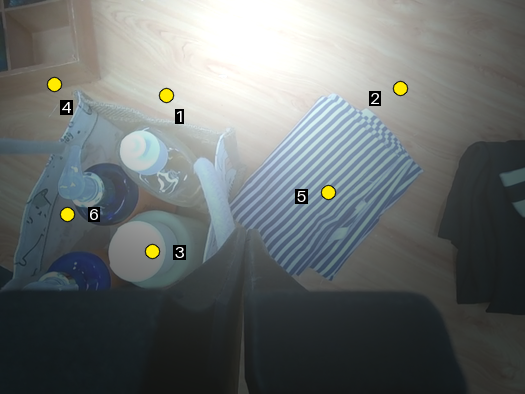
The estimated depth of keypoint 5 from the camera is 39 cm.
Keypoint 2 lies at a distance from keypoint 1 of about 31 cm.
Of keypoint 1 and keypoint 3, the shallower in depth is keypoint 3.
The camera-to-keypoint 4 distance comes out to 43 cm.
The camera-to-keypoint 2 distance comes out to 42 cm.
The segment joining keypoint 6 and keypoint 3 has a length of 12 cm.
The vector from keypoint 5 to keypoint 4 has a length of 39 cm.
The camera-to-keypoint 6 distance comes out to 30 cm.
